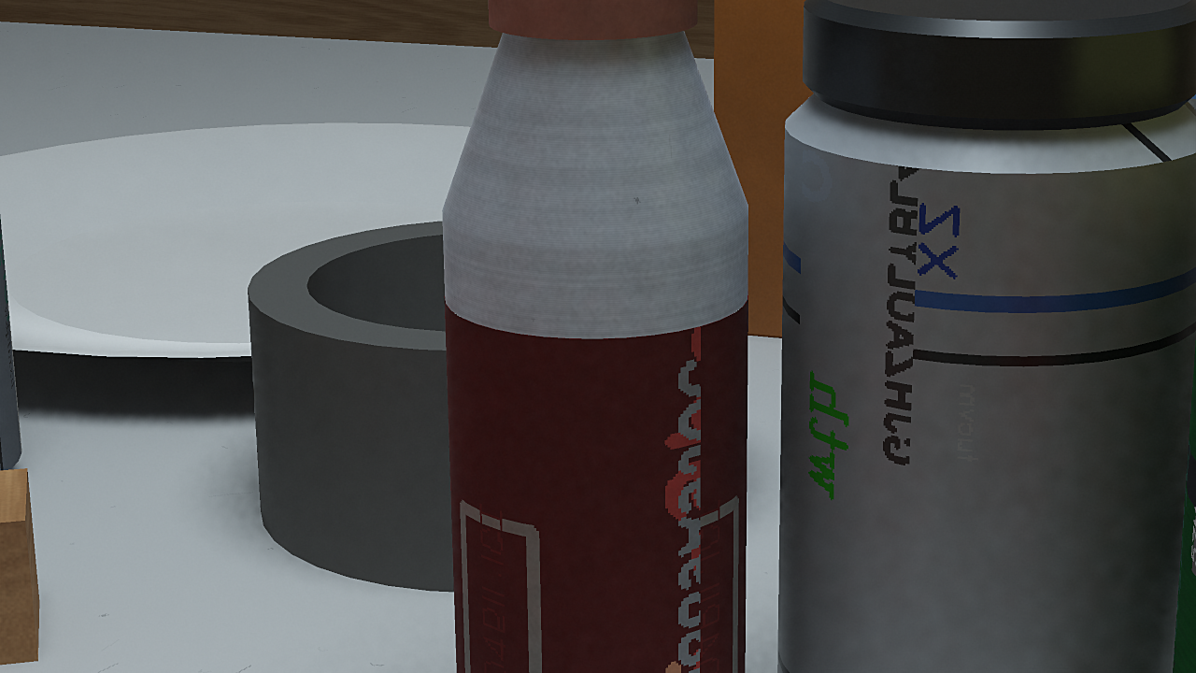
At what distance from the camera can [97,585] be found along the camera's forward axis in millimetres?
432

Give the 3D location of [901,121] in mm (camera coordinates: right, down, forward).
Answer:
(42, -30, 314)

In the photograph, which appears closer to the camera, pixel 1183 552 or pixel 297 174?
pixel 1183 552

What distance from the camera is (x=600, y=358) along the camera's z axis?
315 millimetres

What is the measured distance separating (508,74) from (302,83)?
0.62 m

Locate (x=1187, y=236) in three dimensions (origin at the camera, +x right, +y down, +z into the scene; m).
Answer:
(0.084, -0.014, 0.319)

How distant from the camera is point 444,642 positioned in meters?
0.41

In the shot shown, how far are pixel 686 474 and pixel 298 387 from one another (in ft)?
0.42

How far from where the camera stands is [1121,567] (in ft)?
1.07

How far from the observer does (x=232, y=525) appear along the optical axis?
460 millimetres

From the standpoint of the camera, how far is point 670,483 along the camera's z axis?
0.32m

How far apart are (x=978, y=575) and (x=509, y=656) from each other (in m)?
0.07

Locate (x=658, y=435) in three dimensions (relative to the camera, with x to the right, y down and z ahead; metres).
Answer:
(0.009, 0.014, 0.320)

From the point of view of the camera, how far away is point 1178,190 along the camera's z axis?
31.5 cm

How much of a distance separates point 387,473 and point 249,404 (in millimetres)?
120

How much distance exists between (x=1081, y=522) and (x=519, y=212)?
92 mm

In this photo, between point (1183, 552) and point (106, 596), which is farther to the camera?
point (106, 596)

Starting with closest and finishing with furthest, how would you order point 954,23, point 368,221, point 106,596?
point 954,23
point 106,596
point 368,221

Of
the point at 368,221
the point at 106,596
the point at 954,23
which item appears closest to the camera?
the point at 954,23

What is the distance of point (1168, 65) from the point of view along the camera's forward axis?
311mm

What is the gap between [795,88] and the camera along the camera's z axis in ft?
1.83

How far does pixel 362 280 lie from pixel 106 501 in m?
0.07
